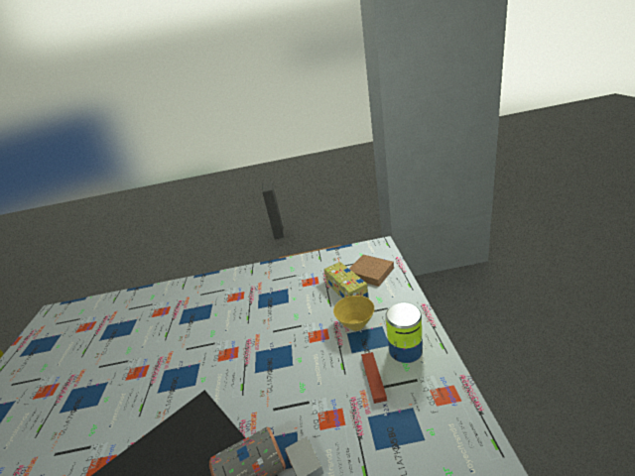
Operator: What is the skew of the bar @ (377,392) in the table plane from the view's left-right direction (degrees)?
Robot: 84°
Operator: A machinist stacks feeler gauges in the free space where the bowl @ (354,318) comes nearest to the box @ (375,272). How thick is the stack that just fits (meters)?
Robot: 0.112 metres
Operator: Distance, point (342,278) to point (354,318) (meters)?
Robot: 0.122 metres
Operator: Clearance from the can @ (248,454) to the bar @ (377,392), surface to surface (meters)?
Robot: 0.198 metres
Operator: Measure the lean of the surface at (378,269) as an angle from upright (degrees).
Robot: 89°
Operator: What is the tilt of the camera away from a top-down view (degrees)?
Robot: 60°
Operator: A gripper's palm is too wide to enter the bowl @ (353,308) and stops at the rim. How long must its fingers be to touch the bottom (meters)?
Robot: 0.052 metres
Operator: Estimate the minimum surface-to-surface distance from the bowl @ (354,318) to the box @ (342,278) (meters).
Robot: 0.017 metres
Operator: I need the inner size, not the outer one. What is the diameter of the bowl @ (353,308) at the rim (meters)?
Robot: 0.097 metres
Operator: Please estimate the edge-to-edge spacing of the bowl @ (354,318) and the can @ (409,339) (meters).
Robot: 0.054 metres
